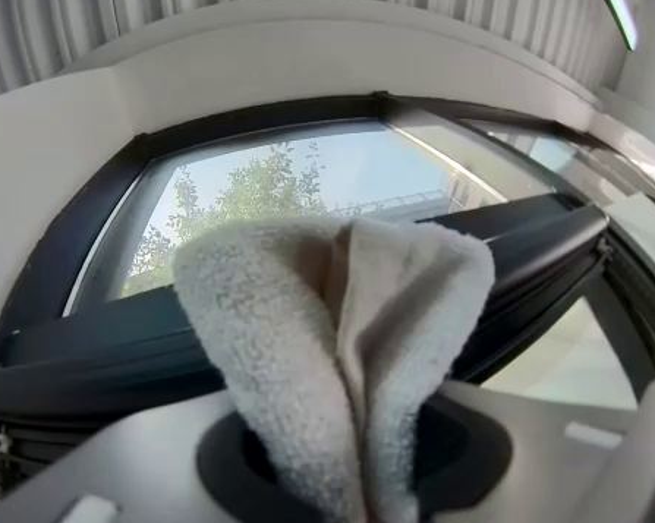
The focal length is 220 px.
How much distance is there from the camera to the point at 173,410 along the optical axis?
0.062 meters

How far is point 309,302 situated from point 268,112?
2.906ft

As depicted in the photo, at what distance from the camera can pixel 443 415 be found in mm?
59

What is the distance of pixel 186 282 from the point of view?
67 millimetres

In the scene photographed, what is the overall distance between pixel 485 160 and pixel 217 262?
57.9 cm

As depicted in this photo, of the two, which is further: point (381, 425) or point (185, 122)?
point (185, 122)

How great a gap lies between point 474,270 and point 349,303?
48 millimetres

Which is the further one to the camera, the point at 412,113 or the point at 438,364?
the point at 412,113

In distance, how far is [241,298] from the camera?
0.066 meters

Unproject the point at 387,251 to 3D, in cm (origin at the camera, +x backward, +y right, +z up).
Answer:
(-7.9, 2.2, 0.4)

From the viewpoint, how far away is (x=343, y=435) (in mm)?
63

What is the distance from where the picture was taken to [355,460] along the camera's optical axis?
2.50 inches

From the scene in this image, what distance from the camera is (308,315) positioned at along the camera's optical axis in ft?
0.236

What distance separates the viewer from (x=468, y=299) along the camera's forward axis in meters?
0.071

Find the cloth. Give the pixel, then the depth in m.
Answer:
(331, 331), 0.076 m

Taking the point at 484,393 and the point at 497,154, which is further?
the point at 497,154

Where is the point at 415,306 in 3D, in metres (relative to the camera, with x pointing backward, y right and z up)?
(-0.074, 0.031, -0.016)

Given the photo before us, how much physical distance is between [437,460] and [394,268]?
7.6cm
